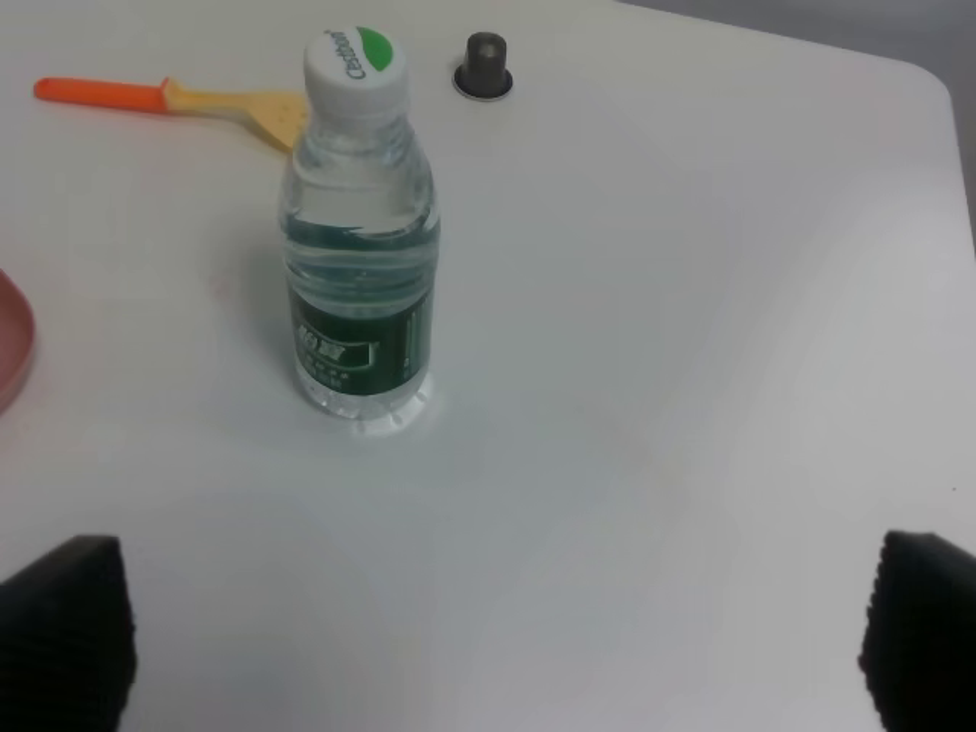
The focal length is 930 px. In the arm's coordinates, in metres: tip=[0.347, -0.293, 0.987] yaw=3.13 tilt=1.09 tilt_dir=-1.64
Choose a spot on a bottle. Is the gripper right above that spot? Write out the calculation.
Bottle: pixel (360, 227)
Going straight down, the gripper lands: below the picture
Gap right in the picture ≈ -0.030 m
Gap up in the picture ≈ 0.190 m
Picture right, in the arm's axes = (cos(yaw), sin(yaw)) = (cos(3.13), sin(3.13)) = (-1.000, 0.012)
Picture up, in the arm's axes = (-sin(yaw), cos(yaw)) = (-0.012, -1.000)
Move = gap right × picture right + gap up × picture up = -0.030 × (-1.000, 0.012) + 0.190 × (-0.012, -1.000) = (0.028, -0.190) m
Target = tip + move = (0.347, -0.293) + (0.028, -0.190) = (0.375, -0.483) m
Length of the move = √(0.028² + (-0.190)²) = 0.192 m
Lined up (within 0.02 m)? 0.192 ≥ 0.02, so no
